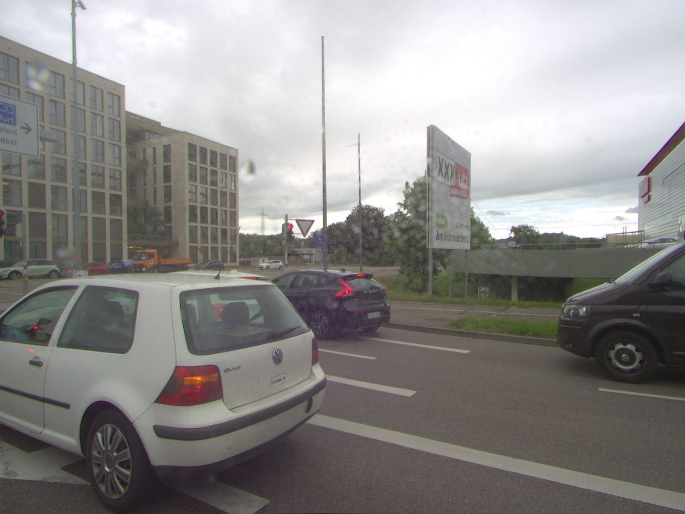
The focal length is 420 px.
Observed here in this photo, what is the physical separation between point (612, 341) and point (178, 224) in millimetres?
75513

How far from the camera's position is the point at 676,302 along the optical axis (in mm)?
5552

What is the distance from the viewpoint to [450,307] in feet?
43.6

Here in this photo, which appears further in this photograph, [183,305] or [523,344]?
[523,344]

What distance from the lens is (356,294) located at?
8.64 meters

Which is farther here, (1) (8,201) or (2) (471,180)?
(1) (8,201)

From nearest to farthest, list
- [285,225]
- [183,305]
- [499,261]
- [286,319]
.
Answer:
[183,305] < [286,319] < [285,225] < [499,261]

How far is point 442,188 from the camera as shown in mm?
16049

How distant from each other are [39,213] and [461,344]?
2322 inches

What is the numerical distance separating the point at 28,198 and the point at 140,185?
2895 cm

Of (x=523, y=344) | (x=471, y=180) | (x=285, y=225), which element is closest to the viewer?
(x=523, y=344)

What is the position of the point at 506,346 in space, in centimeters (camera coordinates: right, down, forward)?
(319, 168, 834)

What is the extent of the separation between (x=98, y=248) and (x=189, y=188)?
2014 cm

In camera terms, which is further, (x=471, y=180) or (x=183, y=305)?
(x=471, y=180)

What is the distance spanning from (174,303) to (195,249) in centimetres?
7636

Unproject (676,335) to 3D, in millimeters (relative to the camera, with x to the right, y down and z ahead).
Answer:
(4220, 954, 5540)

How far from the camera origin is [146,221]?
230ft

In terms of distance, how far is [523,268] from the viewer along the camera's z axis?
21750mm

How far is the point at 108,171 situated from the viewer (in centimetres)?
5923

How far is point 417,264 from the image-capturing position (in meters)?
31.4

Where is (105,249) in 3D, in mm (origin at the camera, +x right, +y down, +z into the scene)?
(-34161, -1020, 58895)

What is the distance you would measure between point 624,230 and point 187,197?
67.5 meters

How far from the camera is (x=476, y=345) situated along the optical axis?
847 centimetres
